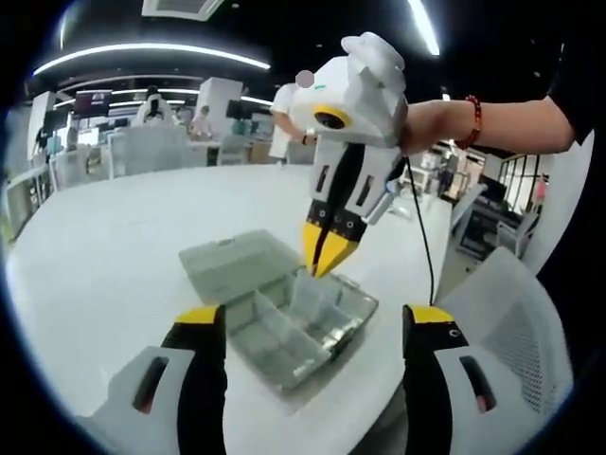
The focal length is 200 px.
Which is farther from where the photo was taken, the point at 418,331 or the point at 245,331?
the point at 245,331

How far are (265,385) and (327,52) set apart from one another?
431.5 centimetres

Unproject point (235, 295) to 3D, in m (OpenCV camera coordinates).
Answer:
(-0.093, 0.091, 0.219)

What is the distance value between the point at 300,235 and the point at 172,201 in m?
0.409

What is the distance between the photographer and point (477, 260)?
85.98 inches

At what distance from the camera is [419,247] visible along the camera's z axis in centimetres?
50.6

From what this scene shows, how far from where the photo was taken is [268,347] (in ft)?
0.631

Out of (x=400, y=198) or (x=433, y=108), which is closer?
(x=433, y=108)

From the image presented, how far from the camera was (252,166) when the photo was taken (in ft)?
3.944

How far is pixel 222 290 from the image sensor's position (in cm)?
22.0

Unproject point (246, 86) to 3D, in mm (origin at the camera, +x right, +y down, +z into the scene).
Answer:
(-1575, -3206, 3886)

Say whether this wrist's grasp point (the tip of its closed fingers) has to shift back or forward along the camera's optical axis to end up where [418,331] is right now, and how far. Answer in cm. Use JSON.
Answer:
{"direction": "back", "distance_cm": 5.0}

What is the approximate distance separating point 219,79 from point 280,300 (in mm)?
5135

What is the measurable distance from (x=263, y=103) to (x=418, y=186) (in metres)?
4.426

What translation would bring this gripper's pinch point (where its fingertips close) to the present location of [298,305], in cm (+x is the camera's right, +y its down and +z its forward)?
(-1.5, 6.3, 12.6)

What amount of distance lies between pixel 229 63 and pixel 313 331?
5440 mm

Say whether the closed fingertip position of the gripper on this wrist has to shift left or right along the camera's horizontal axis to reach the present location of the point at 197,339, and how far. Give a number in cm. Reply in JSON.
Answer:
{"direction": "left", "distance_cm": 5.0}

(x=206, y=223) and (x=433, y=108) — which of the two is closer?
(x=433, y=108)

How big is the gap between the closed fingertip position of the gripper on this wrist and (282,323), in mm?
89

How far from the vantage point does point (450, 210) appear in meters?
1.105

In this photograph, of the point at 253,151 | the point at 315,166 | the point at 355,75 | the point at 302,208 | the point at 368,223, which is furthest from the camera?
the point at 253,151

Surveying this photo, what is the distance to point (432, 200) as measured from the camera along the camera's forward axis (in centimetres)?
95.1

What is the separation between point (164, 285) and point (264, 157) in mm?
3879

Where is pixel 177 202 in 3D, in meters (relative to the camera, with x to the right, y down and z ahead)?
(-0.402, -0.053, 0.503)

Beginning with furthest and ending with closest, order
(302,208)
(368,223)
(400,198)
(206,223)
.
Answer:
1. (400,198)
2. (302,208)
3. (206,223)
4. (368,223)

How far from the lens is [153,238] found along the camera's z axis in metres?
0.322

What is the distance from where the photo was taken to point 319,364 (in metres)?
0.145
